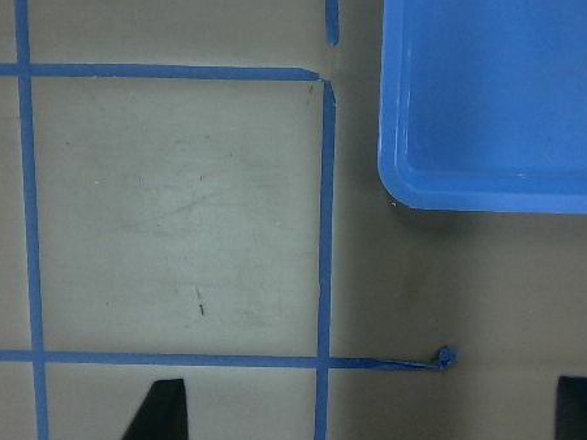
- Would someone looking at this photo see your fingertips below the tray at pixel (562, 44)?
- yes
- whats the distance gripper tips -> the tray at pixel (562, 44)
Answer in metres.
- 0.384 metres
